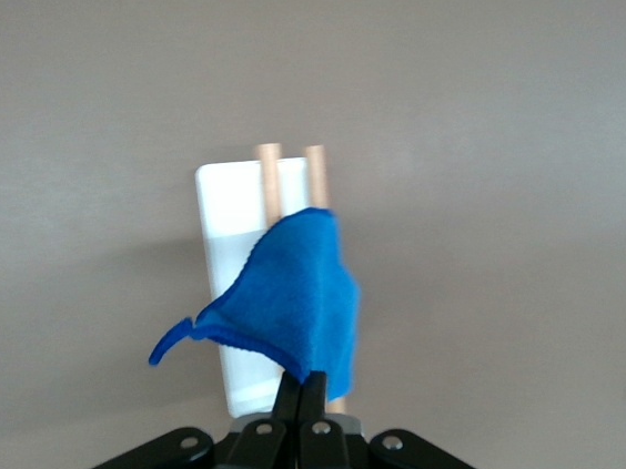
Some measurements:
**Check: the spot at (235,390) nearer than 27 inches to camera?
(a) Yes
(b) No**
a

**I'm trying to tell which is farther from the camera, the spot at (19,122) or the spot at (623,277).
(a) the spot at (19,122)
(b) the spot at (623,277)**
b

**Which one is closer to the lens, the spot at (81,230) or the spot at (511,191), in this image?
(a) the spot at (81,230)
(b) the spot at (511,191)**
a

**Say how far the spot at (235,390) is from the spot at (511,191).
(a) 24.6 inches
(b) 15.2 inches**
b

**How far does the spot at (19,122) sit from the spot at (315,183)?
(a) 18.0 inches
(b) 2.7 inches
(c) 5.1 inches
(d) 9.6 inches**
d

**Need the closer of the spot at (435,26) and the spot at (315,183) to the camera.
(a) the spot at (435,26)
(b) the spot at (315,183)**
b

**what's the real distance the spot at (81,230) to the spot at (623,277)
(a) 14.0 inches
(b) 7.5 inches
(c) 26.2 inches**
c

